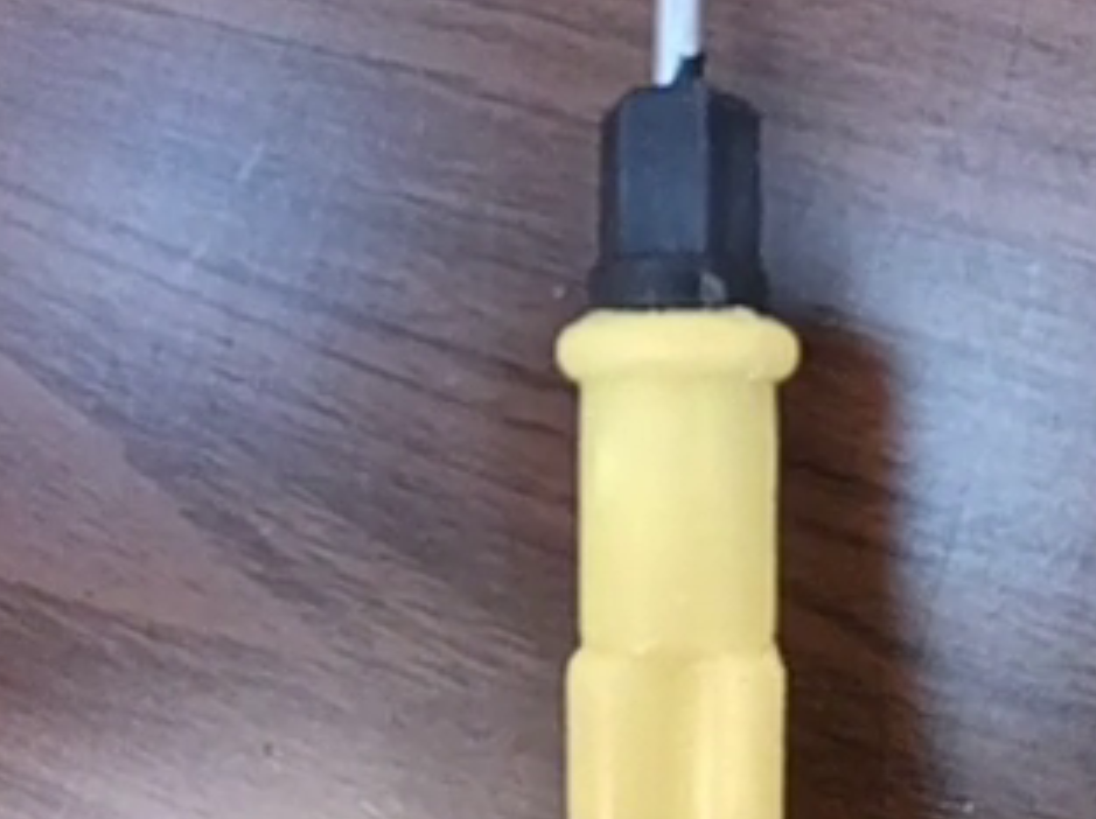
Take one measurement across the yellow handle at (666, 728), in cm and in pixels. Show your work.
Physical span ≈ 1.6 cm
Edges: (569, 728), (782, 728)
Span in the image = 782 - 569 = 213 px
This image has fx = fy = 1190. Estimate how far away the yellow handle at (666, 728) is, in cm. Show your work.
Depth = focal length · physical span / span in the image = 1190 · 1.6 / 213 = 8.9 cm
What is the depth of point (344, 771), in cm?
10.3
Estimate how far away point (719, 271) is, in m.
0.089
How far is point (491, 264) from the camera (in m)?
0.108
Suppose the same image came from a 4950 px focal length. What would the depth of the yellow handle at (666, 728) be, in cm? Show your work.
Depth = focal length · physical span / span in the image = 4950 · 1.6 / 213 = 37.2 cm
